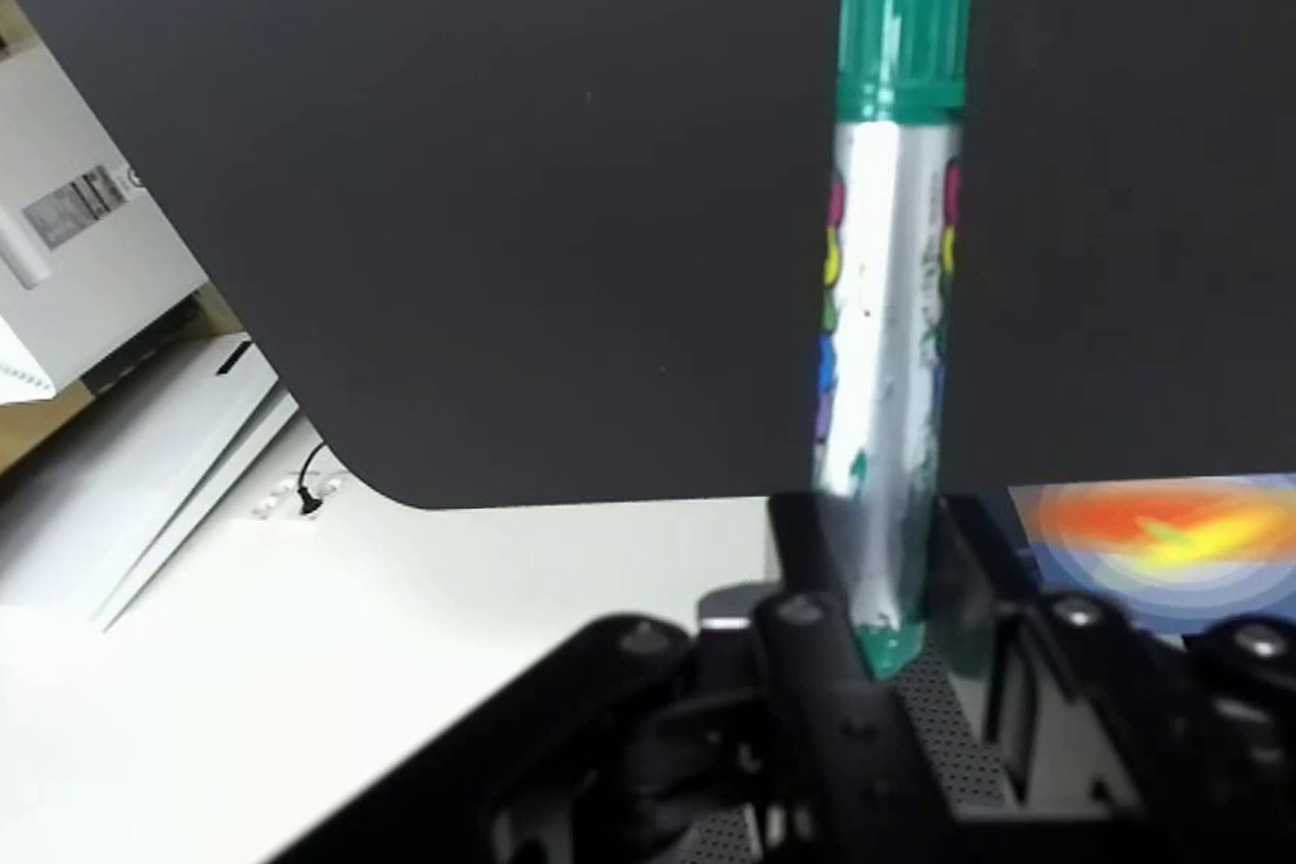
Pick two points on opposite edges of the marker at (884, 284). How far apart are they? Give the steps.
Actual size ≈ 1.8 cm
Edge pixels: (825, 281), (947, 289)
Apparent size = √((947 − 825)² + (289 − 281)²) = 122 px
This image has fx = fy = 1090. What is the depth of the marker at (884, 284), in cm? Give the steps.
Depth = focal length × actual size / apparent size = 1090 × 1.8 / 122 = 16.1 cm
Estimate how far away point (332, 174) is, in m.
0.500
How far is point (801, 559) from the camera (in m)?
0.145
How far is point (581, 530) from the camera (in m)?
1.290
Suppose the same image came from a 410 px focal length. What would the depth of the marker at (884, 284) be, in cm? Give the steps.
Depth = focal length × actual size / apparent size = 410 × 1.8 / 122 = 6.0 cm
